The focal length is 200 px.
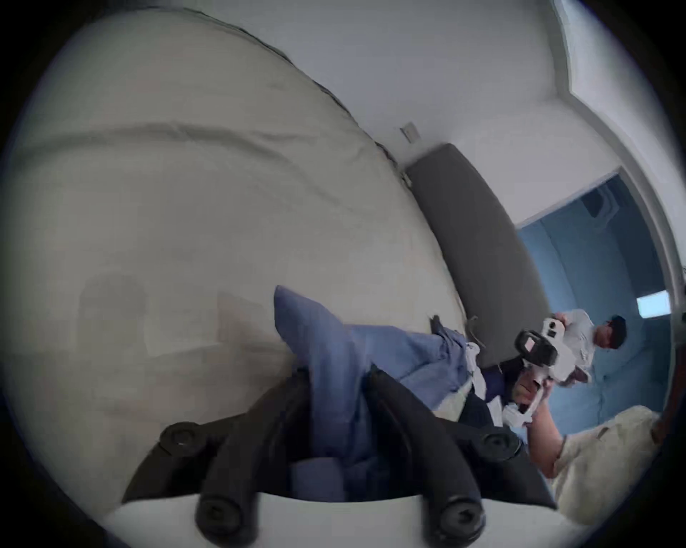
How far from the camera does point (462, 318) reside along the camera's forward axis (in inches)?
32.46

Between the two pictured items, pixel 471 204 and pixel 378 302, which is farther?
pixel 471 204

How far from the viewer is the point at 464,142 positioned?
3.836 feet

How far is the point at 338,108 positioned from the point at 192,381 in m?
1.191

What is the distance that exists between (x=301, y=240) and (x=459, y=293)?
109.3cm

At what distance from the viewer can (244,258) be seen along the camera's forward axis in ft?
0.435

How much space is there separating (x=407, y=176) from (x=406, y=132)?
0.337 meters

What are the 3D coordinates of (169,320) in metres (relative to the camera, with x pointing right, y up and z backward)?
(-0.091, -0.024, -0.079)

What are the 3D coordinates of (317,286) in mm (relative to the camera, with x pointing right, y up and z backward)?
(-23, -11, -181)

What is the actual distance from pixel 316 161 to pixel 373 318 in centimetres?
25.8

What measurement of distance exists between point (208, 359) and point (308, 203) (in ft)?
0.632

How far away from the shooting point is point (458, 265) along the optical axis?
1.056 metres

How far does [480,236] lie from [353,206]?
1.027 meters

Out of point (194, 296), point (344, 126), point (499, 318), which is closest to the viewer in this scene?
point (194, 296)

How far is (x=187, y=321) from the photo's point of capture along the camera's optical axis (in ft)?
0.286

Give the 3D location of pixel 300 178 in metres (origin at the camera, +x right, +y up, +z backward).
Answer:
(-0.054, 0.123, -0.238)

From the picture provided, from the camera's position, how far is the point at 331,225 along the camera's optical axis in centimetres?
24.8

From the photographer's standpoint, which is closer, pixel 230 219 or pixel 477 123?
pixel 230 219

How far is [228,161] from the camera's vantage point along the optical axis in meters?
0.152

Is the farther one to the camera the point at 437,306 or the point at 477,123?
the point at 477,123

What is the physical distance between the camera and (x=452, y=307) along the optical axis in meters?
0.704

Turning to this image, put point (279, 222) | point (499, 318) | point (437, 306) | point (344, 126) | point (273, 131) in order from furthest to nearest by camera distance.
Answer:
point (499, 318) → point (344, 126) → point (437, 306) → point (273, 131) → point (279, 222)

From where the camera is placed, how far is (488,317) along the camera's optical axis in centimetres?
89.1
